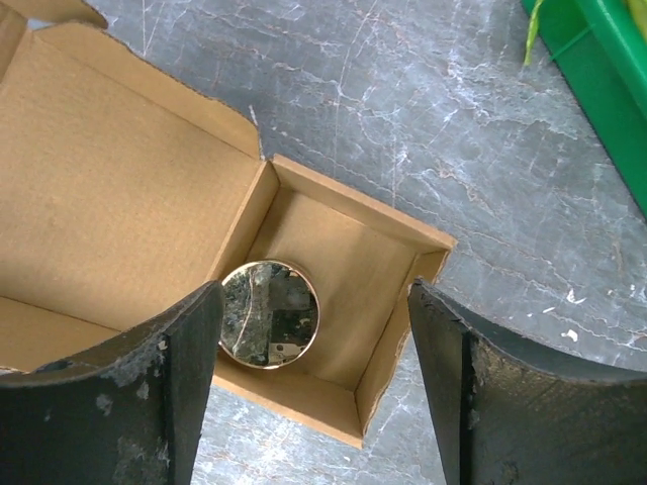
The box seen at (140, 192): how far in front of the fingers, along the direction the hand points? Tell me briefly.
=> That'd be 4.4 cm.
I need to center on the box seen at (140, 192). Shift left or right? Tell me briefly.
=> Confirmed: left.
